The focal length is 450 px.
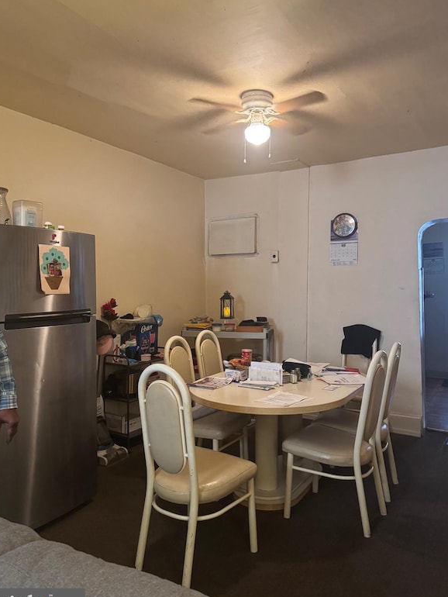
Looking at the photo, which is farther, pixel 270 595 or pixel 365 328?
pixel 365 328

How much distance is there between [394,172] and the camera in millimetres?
3969

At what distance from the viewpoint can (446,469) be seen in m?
3.20

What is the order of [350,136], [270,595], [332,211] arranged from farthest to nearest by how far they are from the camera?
[332,211] → [350,136] → [270,595]

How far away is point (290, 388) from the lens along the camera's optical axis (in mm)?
2644

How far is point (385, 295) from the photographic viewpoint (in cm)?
407

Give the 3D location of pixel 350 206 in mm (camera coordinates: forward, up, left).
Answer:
(4200, 853, -1177)

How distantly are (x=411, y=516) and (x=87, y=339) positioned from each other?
6.93 feet

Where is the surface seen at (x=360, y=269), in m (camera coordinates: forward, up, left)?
(4.18, 0.27, -1.26)

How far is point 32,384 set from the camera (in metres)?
2.40

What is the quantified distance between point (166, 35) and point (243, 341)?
331cm

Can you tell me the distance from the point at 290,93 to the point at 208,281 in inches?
103

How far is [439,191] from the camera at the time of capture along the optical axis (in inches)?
149

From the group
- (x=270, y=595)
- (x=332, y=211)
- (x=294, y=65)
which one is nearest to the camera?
(x=270, y=595)

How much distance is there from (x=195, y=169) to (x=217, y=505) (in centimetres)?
311

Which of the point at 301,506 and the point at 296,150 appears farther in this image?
the point at 296,150

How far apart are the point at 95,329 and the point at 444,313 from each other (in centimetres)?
499

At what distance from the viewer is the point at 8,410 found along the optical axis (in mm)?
1928

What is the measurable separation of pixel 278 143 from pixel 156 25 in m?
1.87

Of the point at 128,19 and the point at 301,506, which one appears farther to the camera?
the point at 301,506

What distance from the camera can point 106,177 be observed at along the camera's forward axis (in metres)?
3.71

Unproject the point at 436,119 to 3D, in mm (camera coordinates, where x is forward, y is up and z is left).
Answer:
(3125, 1244, -1475)

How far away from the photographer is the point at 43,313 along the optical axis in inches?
96.8
